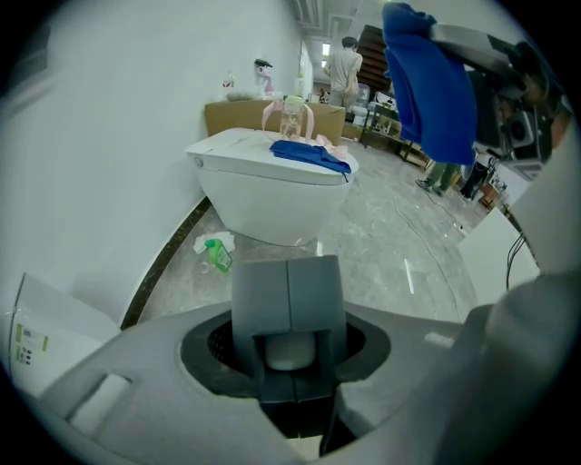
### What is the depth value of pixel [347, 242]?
80.8 centimetres

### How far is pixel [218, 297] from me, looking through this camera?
57.4 centimetres

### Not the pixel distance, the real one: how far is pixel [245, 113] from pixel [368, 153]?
231.8 centimetres

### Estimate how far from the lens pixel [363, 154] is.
196.7 centimetres

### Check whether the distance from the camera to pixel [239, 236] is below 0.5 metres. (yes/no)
no

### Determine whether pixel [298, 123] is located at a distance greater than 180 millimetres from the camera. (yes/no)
yes

